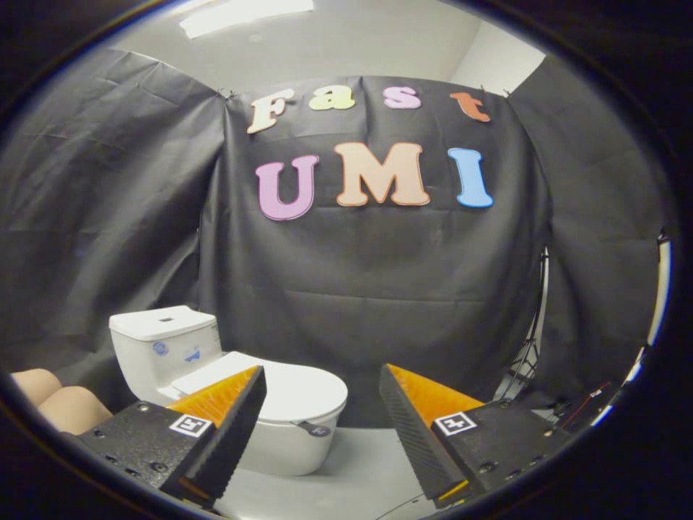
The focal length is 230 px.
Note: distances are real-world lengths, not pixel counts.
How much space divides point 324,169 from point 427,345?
2.886 ft

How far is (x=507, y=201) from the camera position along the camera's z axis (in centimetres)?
73.6

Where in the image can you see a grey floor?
(360,462)

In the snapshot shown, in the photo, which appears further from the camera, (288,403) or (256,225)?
(256,225)

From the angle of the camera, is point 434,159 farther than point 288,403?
Yes

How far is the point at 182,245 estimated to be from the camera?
0.792m

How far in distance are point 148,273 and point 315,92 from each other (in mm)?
1253

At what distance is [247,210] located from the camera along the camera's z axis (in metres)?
0.941

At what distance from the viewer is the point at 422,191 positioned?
81.1 cm

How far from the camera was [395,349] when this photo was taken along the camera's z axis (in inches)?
31.06

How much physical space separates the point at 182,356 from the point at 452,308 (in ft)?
2.986

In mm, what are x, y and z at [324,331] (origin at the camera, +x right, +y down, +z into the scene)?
(-81, 312, 841)

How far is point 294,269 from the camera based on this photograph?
880 millimetres

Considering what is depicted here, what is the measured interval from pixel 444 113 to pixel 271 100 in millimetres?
900

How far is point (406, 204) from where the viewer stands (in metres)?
0.820

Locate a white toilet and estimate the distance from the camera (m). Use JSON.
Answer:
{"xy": [202, 361], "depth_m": 0.585}

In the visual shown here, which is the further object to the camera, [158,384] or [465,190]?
[465,190]

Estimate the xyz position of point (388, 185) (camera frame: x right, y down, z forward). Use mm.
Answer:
(160, -324, 833)

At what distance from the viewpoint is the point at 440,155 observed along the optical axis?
80.2 centimetres
